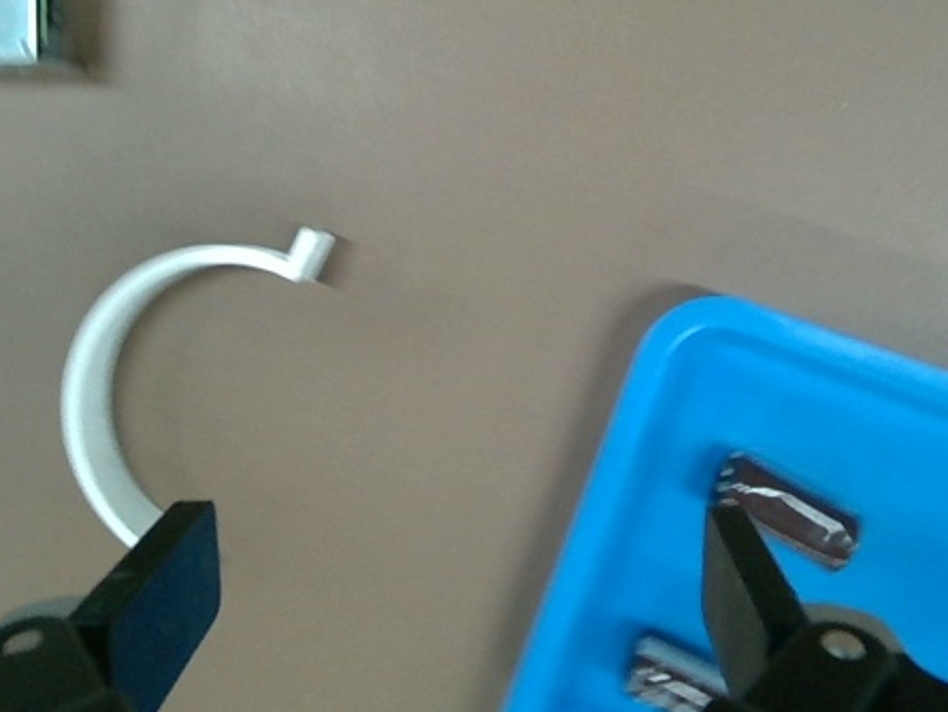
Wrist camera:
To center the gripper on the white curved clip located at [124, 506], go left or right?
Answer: left
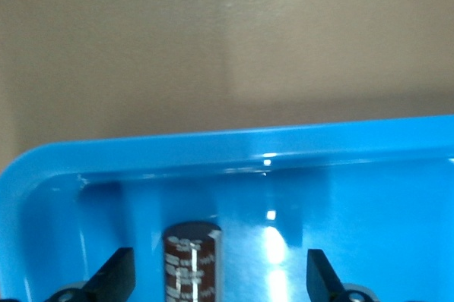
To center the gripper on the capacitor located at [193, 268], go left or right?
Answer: left
